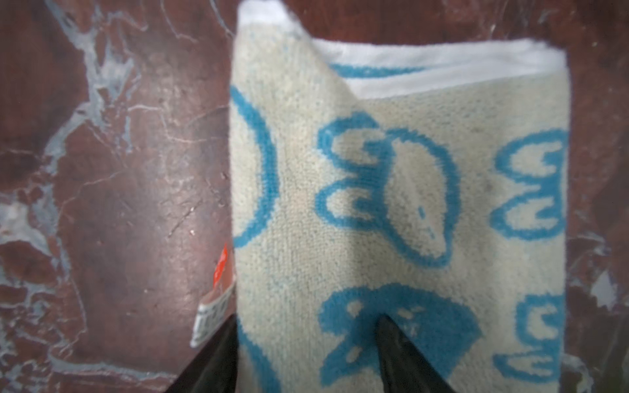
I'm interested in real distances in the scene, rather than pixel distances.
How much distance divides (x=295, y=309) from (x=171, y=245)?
0.189 ft

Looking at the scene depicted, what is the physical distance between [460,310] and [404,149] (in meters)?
0.06

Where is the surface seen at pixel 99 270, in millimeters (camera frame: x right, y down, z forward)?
(-83, 27, 89)

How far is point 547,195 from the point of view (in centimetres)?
8.0

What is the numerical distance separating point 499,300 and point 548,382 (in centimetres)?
3.8

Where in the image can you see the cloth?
(409,170)

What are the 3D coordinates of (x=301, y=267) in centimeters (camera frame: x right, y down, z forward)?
(-0.1, 2.1, 7.0)

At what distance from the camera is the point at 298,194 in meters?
0.07

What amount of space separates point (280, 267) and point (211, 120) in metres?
0.06

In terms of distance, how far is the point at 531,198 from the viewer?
80mm

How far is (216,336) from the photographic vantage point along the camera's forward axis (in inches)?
2.75

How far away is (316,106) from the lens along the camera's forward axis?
6.7cm

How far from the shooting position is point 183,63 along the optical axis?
3.29 inches

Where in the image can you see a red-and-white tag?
(218,296)

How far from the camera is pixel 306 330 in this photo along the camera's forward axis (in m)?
0.07

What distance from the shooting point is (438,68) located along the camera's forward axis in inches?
3.26

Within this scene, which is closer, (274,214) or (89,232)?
(274,214)
